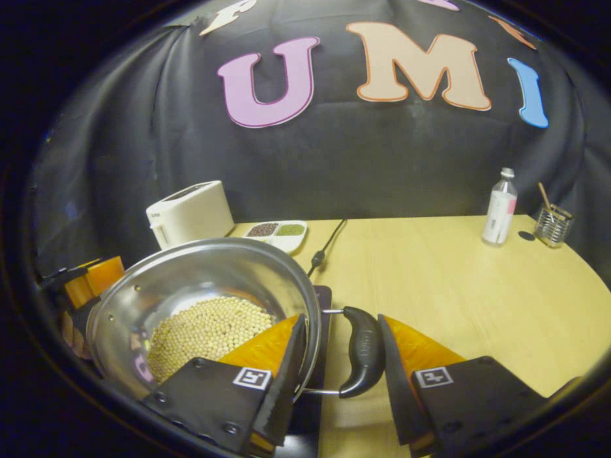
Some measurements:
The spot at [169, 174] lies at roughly 59.8 centimetres from the camera.
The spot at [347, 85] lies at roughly 37.7 centimetres from the camera.
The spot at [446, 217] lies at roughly 49.1 centimetres from the camera.
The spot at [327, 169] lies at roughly 51.1 centimetres from the camera.
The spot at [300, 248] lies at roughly 46.2 centimetres from the camera.
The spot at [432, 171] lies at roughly 44.4 centimetres from the camera.
